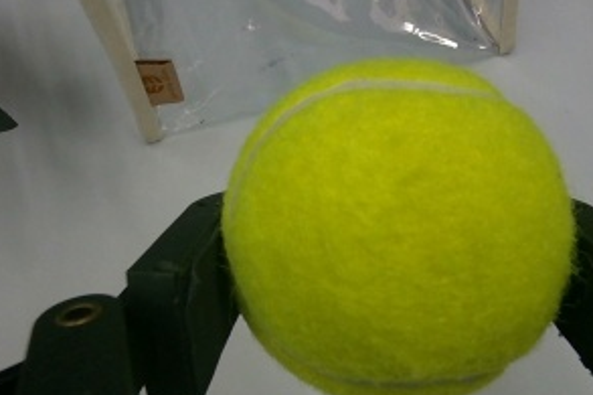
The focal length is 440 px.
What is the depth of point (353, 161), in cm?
6.3
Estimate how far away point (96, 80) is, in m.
0.278
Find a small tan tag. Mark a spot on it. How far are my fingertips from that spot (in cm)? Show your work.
Where the fingertips would meet: pixel (384, 219), depth ≈ 11.2 cm
Small tan tag: pixel (158, 84), depth ≈ 22.9 cm
Forward = object depth - fingertip depth = 22.9 - 11.2 = 11.7 cm
Right of the fingertips ≈ -10.8 cm
Down from the fingertips ≈ -6.4 cm
Total distance = √(forward² + right² + down²) = √(11.7² + (-10.8)² + (-6.4)²) = 17.2 cm
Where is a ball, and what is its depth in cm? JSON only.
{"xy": [397, 227], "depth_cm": 6.2}
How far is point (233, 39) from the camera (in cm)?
29.8
